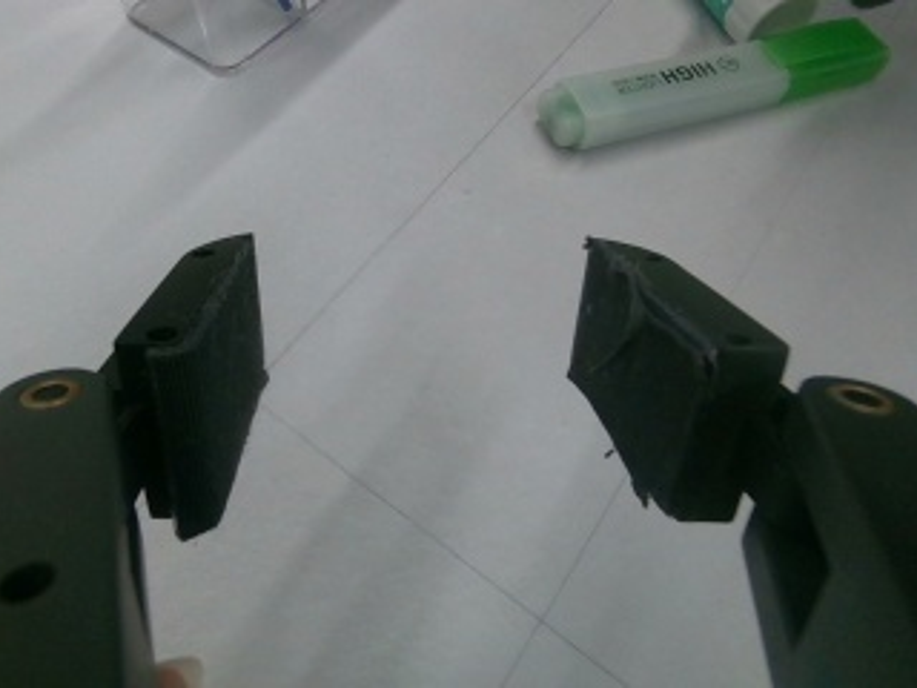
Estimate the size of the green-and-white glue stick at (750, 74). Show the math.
Actual size ≈ 12.1 cm
Edges: (540, 121), (884, 45)
Apparent size = sqrt((884 - 540)^2 + (121 - 45)^2) = 352 px
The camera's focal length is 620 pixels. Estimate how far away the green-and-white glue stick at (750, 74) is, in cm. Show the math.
Depth = focal length * actual size / apparent size = 620 * 12.1 / 352 = 21.3 cm
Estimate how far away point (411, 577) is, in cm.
14.7
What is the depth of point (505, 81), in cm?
22.2
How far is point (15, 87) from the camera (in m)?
0.223
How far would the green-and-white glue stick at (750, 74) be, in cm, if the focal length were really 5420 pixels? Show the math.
Depth = focal length * actual size / apparent size = 5420 * 12.1 / 352 = 186.3 cm
